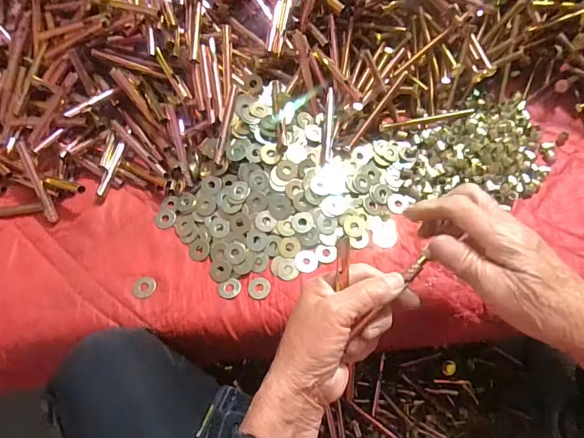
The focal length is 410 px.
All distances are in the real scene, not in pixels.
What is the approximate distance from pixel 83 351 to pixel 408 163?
1.171 ft

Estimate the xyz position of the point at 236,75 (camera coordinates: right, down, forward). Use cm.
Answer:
(-6.3, -16.2, 46.3)

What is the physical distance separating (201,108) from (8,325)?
0.289 meters

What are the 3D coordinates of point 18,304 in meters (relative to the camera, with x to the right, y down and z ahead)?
(-0.268, 0.083, 0.399)

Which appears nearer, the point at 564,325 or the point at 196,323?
the point at 564,325

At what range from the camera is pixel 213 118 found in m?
0.443

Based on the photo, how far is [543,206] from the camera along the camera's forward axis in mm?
414

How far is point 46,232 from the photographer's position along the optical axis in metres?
0.433

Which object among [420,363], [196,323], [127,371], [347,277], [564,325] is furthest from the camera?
[420,363]

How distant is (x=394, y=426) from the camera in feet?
1.755

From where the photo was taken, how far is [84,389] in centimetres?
33.0

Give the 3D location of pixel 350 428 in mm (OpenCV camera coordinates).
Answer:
(78, 280, 546)

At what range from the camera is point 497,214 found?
29.1 centimetres

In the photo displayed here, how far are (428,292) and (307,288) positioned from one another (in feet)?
0.439

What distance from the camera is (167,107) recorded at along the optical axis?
437 mm

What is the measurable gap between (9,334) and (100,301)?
0.096 metres

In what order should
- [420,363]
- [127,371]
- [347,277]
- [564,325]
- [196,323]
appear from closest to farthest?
[564,325]
[347,277]
[127,371]
[196,323]
[420,363]

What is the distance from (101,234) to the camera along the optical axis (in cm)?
42.6

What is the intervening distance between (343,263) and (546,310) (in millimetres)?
132

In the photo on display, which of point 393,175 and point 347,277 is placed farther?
point 393,175

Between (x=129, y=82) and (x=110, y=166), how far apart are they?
0.309ft

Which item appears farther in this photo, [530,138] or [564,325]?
[530,138]

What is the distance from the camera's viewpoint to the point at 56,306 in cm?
39.1
